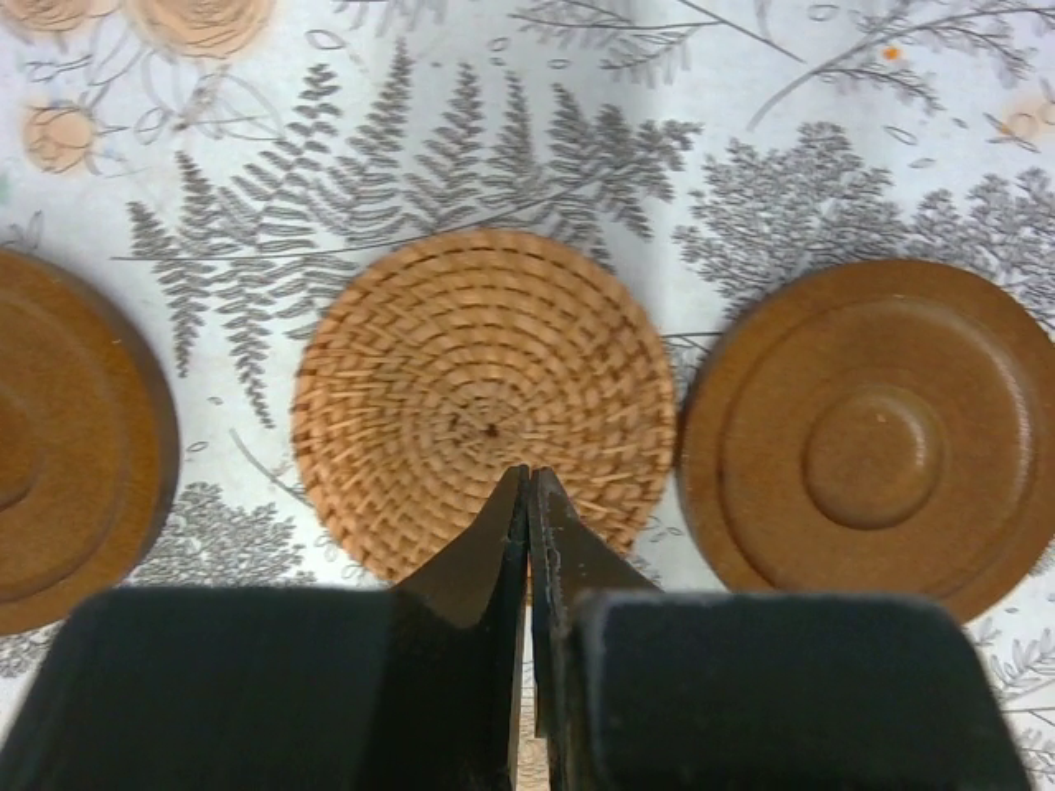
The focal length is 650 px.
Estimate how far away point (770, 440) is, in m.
0.176
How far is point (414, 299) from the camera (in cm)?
17.4
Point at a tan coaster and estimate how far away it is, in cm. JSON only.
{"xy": [89, 445], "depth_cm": 17.4}
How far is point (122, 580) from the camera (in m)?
0.186
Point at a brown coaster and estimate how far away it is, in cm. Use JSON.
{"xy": [482, 353], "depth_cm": 17.6}
